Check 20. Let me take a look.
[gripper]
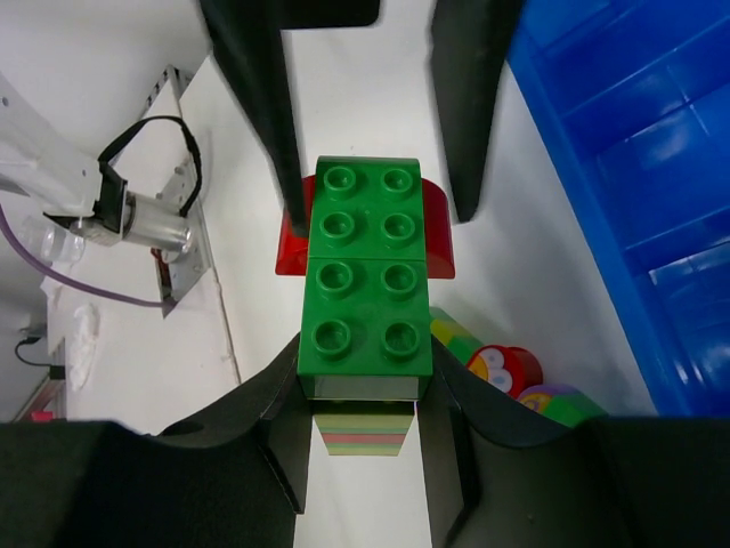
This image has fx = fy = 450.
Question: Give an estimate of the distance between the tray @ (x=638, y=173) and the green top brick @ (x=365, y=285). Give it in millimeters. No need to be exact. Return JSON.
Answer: {"estimate_mm": 230}

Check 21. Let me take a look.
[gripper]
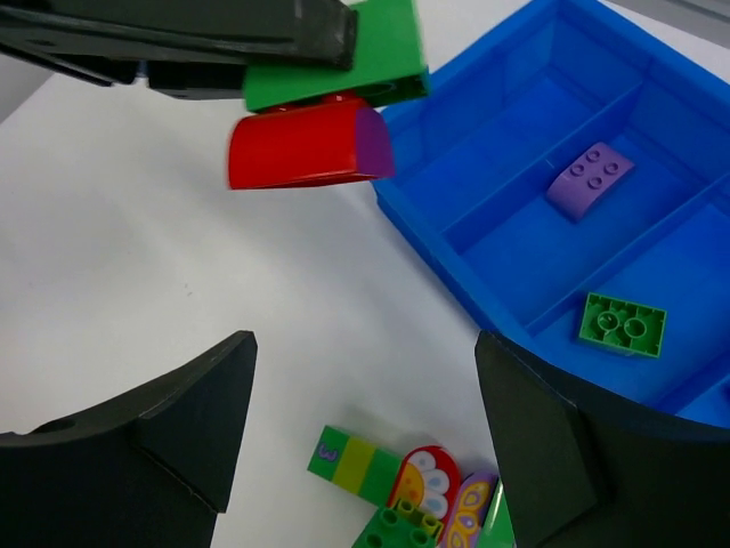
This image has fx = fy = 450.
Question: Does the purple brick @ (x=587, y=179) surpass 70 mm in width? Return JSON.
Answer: {"estimate": false}

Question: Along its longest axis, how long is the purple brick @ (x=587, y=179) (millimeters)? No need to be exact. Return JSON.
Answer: {"estimate_mm": 58}

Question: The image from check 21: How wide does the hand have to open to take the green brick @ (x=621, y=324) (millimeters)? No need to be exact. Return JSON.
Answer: {"estimate_mm": 32}

